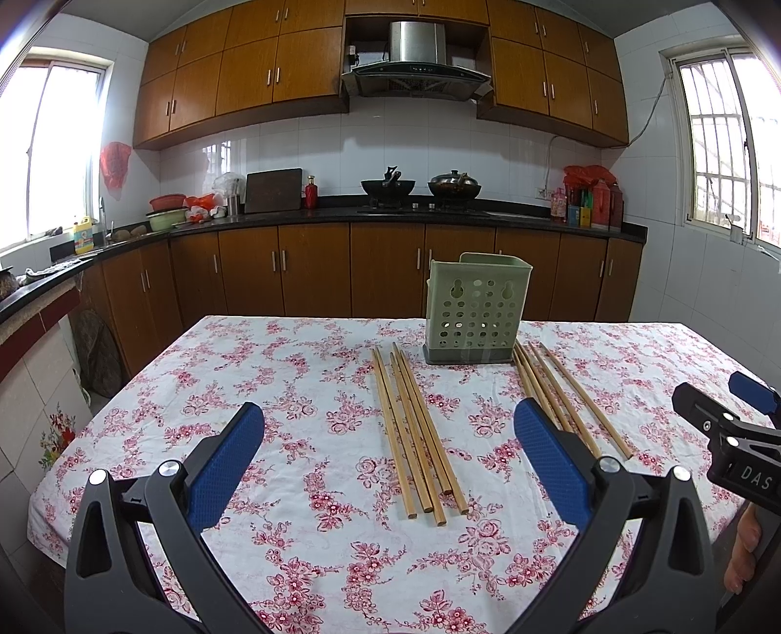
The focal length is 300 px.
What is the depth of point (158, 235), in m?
1.32
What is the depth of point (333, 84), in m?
1.31
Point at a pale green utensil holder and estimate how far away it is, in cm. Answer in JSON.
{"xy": [476, 307], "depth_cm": 37.4}
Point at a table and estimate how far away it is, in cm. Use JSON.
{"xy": [146, 390], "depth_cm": 29.6}
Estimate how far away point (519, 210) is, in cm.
194.9
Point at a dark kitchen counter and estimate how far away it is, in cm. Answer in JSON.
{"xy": [439, 214], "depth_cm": 147.3}
